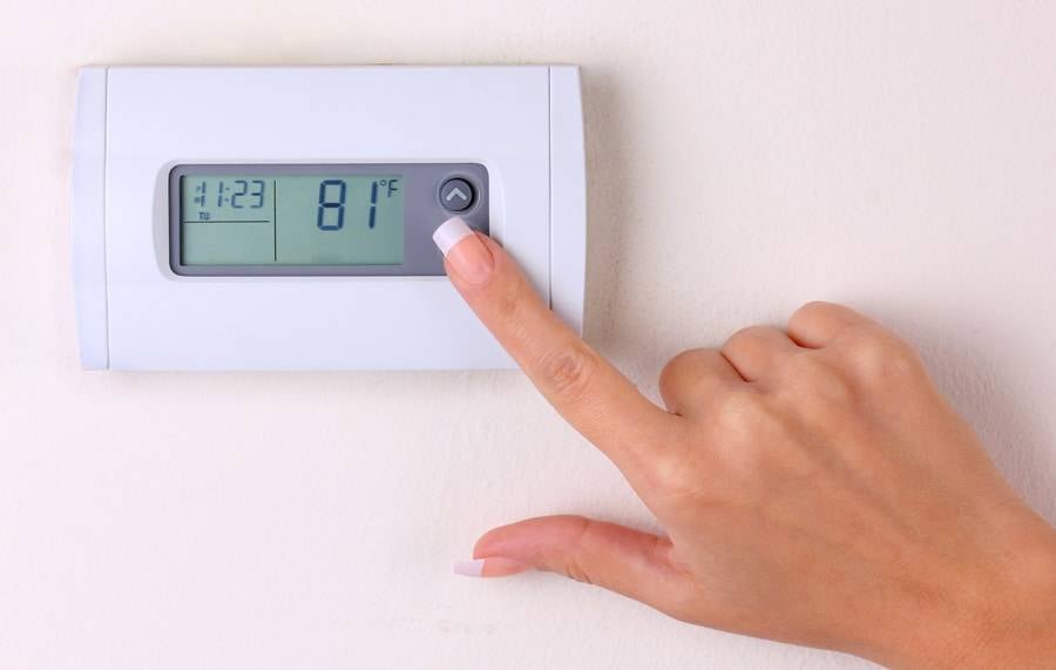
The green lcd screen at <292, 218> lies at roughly 18.2 in from the camera.
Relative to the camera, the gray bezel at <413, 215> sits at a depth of 18.2 in.
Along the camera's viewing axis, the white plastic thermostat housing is 18.0 in out.
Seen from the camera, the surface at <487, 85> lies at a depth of 18.1 in.
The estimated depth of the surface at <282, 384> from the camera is 19.1 in.
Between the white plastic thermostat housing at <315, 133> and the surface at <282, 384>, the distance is 3.0 in.
